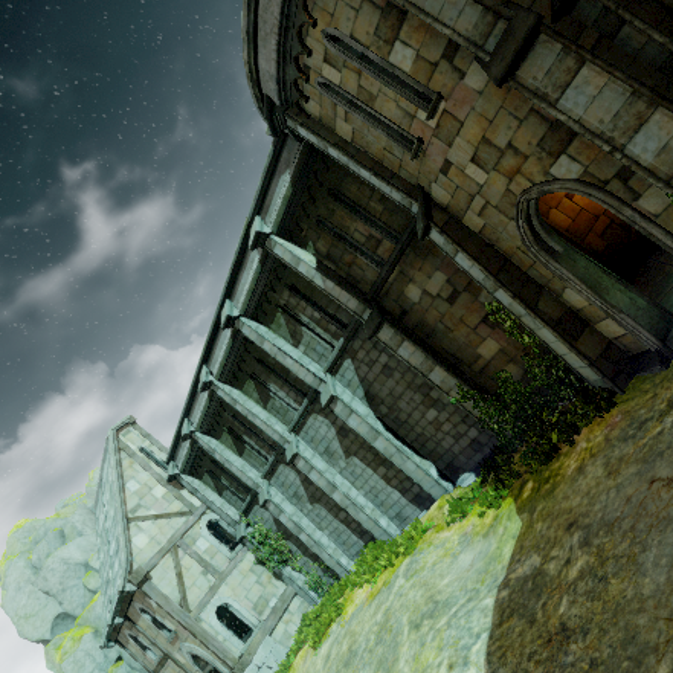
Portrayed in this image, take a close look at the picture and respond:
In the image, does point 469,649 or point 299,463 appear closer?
point 469,649

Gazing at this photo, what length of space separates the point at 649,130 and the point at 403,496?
45.4 ft

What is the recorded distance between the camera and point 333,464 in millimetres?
18708

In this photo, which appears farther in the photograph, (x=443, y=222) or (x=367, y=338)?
(x=367, y=338)

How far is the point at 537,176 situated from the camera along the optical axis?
8.30 meters

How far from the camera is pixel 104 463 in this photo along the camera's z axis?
86.9ft

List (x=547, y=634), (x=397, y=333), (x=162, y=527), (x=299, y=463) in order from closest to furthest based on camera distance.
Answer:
(x=547, y=634) < (x=397, y=333) < (x=299, y=463) < (x=162, y=527)

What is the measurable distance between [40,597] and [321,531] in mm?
26205

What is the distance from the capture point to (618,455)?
8237 millimetres

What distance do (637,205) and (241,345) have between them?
45.2ft

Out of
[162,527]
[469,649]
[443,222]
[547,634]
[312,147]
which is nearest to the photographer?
[547,634]

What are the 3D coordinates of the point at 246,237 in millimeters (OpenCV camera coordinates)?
(-2841, -3171, 15605)

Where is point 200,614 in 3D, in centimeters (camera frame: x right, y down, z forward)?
(-572, 1177, 2133)

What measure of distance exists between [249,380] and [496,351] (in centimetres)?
985

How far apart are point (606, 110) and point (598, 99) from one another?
189mm

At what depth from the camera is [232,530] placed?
24162 mm

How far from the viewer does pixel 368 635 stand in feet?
41.8

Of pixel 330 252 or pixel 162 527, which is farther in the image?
pixel 162 527

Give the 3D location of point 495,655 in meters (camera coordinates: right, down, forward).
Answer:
(2.36, 4.71, 7.26)

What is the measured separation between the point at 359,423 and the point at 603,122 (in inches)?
455

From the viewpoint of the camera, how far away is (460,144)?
8.88 m

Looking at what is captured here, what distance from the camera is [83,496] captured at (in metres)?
45.7

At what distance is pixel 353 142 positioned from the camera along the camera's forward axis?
1085 centimetres
